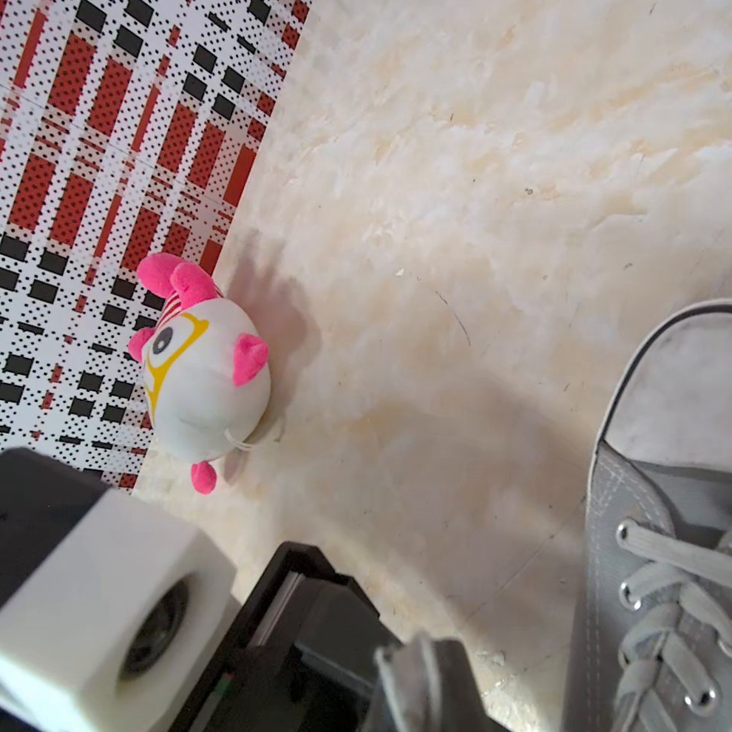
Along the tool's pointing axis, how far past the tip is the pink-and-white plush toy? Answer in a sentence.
The approach-axis offset between the TCP and the pink-and-white plush toy is 265 millimeters.
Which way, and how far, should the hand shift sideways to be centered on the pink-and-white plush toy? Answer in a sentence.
Lining my fingers up with the pink-and-white plush toy takes a sideways move of 157 millimeters to the left.
